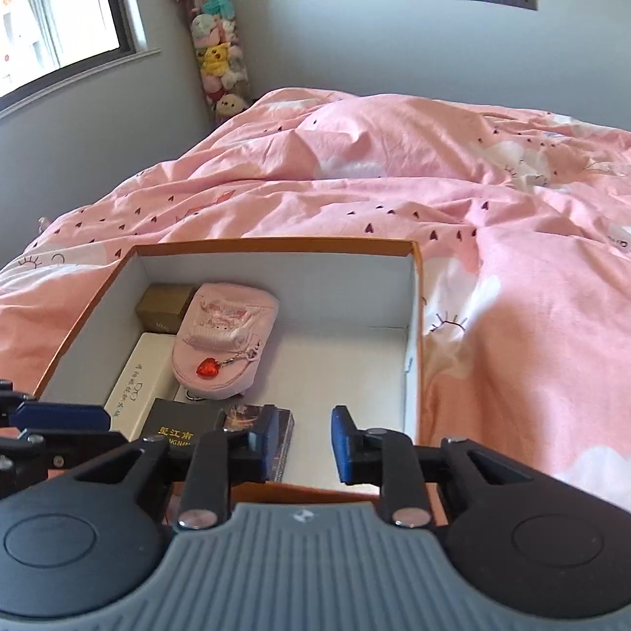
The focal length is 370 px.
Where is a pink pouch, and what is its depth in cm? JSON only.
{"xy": [225, 334], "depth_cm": 33.0}
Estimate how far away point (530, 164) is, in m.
0.548
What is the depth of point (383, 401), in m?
0.327
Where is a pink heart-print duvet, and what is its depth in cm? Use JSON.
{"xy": [530, 242], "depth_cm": 32.2}
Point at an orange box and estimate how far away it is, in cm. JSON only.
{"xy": [418, 316], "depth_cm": 25.5}
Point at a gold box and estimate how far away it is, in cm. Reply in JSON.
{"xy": [164, 305], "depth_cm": 37.3}
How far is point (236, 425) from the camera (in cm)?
30.6
